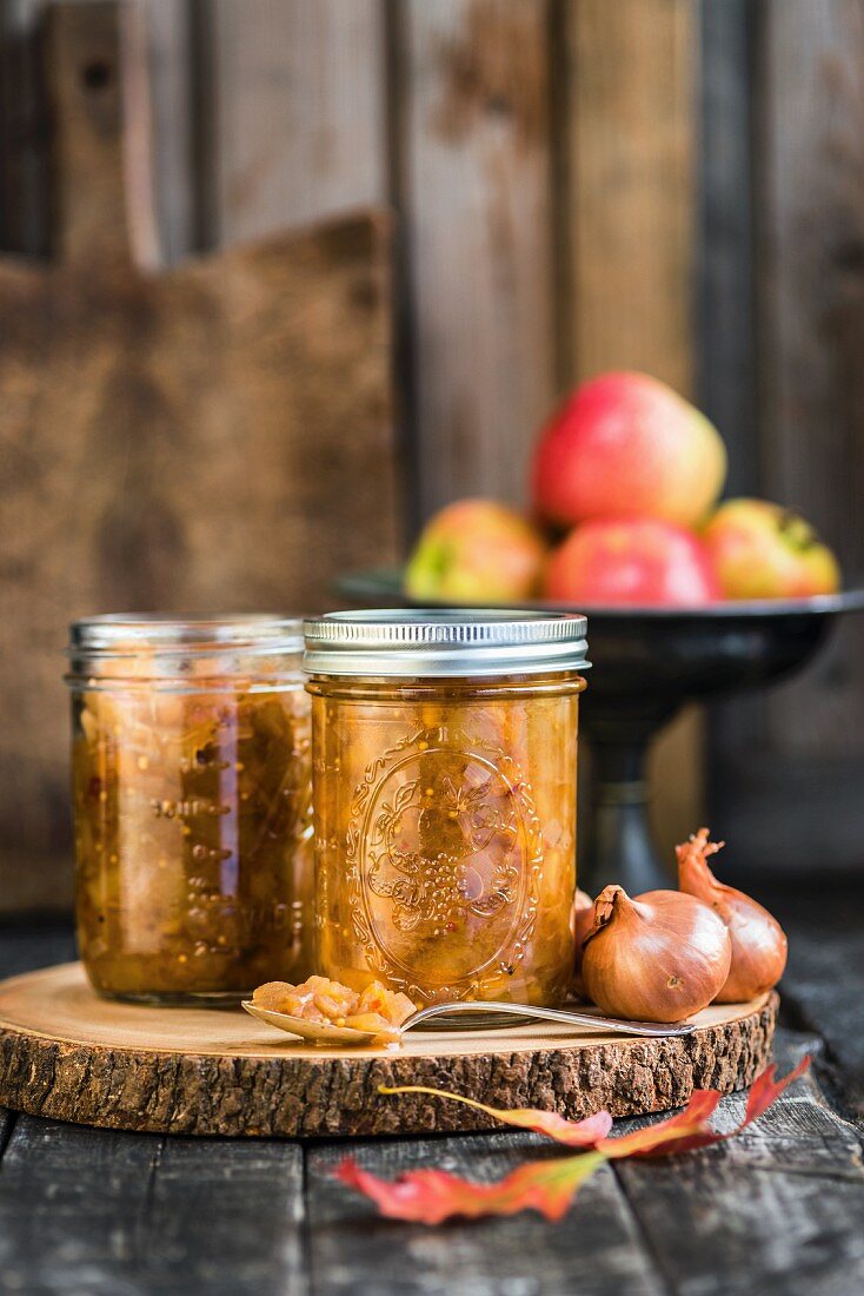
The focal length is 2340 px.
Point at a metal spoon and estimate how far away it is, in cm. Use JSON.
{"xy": [473, 1023], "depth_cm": 73.9}
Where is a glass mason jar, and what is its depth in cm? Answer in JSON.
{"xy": [445, 799], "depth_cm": 72.7}
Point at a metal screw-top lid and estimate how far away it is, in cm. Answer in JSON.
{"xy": [443, 642], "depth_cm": 72.6}
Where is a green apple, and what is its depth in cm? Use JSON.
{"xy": [476, 556], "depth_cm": 97.7}
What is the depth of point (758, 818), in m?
1.15
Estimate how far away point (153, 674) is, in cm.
77.9
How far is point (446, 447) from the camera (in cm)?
113.8
